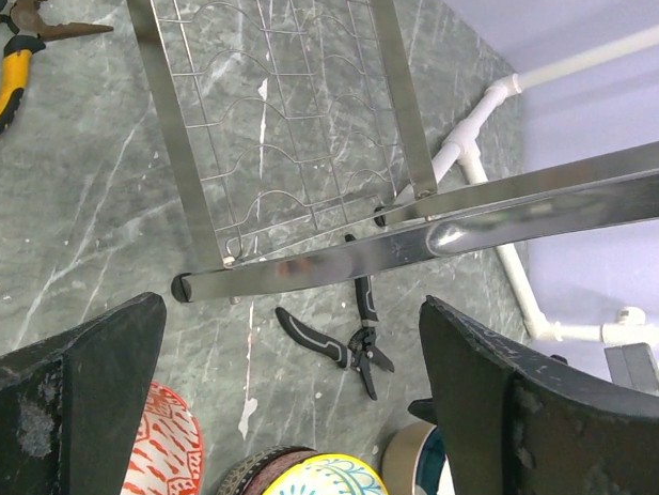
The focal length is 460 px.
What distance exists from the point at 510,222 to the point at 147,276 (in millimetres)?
251

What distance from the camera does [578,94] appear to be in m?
0.887

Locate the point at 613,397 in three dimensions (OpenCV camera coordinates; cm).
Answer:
(4.4, 2.3, 7.2)

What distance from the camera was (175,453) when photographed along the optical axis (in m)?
0.260

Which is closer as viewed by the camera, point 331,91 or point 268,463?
point 268,463

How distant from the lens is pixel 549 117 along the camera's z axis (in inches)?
36.15

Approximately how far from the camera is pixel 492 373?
0.297 ft

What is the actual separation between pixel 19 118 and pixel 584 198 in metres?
0.328

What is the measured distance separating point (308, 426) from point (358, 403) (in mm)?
73

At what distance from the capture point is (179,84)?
14.77 inches

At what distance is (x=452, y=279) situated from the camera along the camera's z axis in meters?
0.645

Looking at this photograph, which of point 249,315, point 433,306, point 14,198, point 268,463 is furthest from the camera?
point 249,315

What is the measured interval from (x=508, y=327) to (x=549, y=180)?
386 mm

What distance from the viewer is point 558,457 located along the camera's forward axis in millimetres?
68

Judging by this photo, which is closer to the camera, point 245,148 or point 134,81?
point 134,81

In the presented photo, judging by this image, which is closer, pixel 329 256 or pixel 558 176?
pixel 329 256

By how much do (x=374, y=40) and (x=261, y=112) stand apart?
229 mm

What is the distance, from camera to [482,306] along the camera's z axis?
2.292 feet

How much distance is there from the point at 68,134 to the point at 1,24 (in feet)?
0.251

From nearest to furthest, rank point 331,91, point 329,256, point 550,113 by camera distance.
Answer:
point 329,256, point 331,91, point 550,113

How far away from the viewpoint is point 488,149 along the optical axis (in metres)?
0.775

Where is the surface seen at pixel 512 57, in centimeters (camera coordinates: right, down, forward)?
(33.9, -35.4, 87.0)

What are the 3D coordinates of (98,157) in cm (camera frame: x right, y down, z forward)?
(-16.5, -6.4, 32.1)
